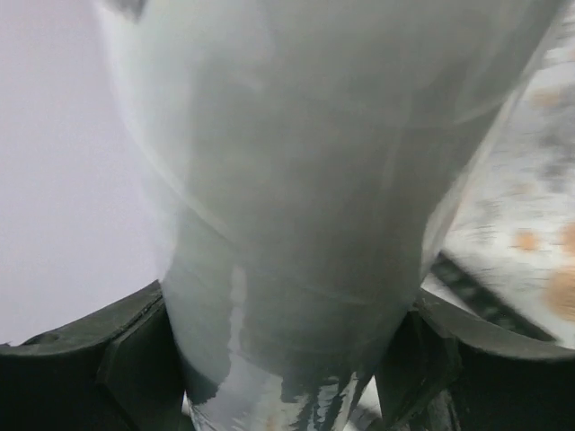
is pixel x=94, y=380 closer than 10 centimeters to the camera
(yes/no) yes
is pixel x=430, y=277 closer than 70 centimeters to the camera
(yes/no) yes
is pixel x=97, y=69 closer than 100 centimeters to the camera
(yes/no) yes
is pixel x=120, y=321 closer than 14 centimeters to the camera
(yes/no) yes
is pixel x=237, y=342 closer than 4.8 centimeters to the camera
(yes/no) no
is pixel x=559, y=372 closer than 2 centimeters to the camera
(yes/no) no
